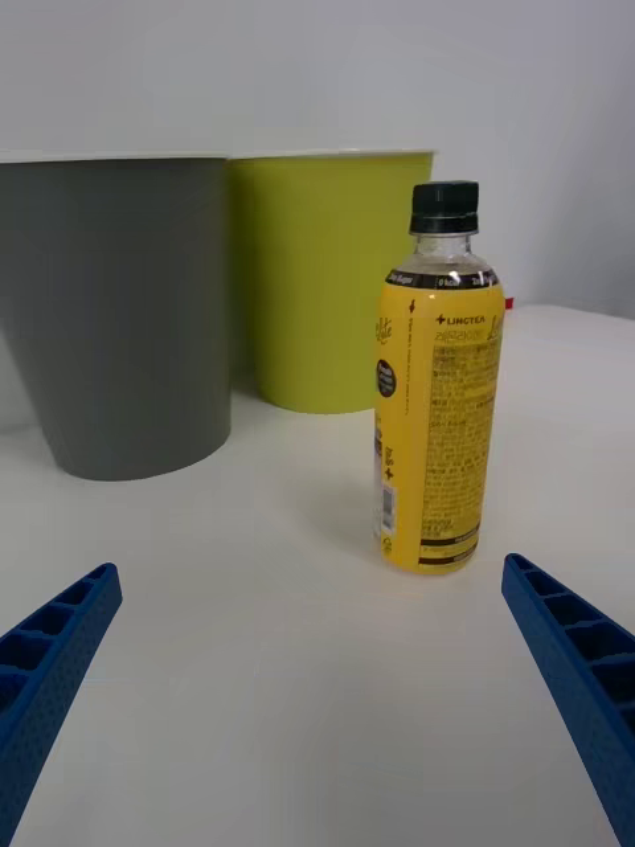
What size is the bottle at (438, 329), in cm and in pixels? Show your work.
True size ~ 20.1 cm
Edge pixels: (412, 570), (455, 183)
Apparent size = sqrt((455 - 412)**2 + (570 - 183)**2) = 389 px
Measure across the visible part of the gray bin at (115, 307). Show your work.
True size ~ 22.8 cm
Edge pixels: (111, 161), (117, 479)
Apparent size = sqrt((117 - 111)**2 + (479 - 161)**2) = 318 px
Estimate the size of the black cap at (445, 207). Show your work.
True size ~ 2.9 cm
Edge pixels: (412, 207), (476, 207)
Apparent size = 476 - 412 = 64 px
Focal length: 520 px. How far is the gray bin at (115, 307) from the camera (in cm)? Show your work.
Distance from the camera = focal length * true size / apparent size = 520 * 22.8 / 318 = 37.3 cm
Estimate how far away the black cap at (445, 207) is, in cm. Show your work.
Distance from the camera = focal length * true size / apparent size = 520 * 2.9 / 64 = 23.6 cm
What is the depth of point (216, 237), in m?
0.378
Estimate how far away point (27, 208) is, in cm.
30.5
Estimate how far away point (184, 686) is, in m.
0.233
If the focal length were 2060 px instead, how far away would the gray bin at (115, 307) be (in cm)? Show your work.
Distance from the camera = focal length * true size / apparent size = 2060 * 22.8 / 318 = 147.7 cm
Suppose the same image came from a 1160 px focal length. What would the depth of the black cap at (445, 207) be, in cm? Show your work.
Distance from the camera = focal length * true size / apparent size = 1160 * 2.9 / 64 = 52.6 cm
